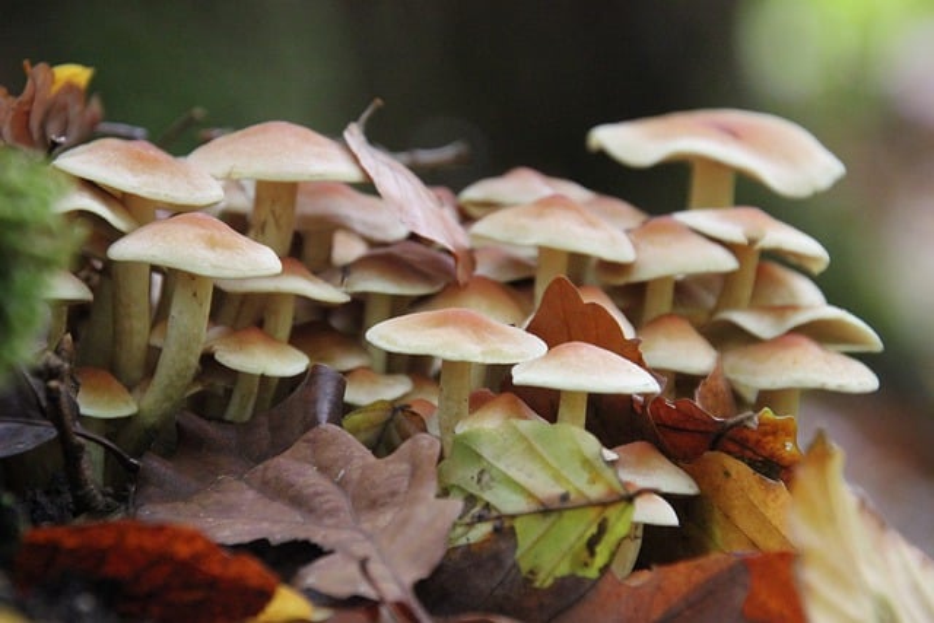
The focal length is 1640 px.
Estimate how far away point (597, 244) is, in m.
0.35
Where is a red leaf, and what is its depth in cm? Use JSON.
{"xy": [412, 200], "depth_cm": 35.5}
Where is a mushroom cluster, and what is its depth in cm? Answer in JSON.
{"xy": [410, 302], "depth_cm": 37.1}
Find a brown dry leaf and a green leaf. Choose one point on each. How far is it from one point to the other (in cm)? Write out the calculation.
Brown dry leaf: pixel (333, 512), depth ≈ 28.3 cm
Green leaf: pixel (543, 495), depth ≈ 28.6 cm
Offset in the image plane ≈ 3.6 cm
Depth offset = 28.6 - 28.3 = 0.3 cm
Distance = √(offset in the image plane² + depth offset²) = √(3.6² + 0.3²) = 3.6 cm
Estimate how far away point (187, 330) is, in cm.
33.0
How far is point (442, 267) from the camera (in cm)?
36.3
